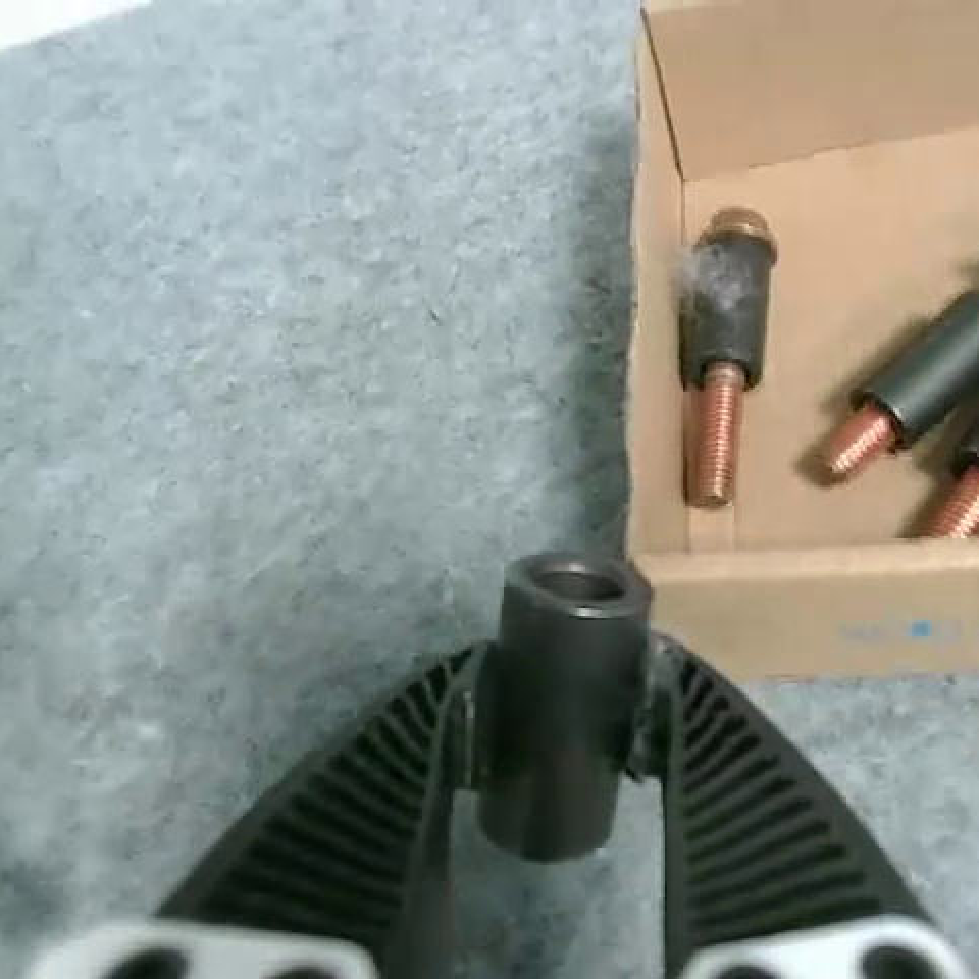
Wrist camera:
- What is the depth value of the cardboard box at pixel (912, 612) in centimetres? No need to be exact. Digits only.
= 15
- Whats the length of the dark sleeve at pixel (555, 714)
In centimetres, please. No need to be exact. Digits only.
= 4
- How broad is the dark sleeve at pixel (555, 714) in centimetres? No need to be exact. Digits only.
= 2
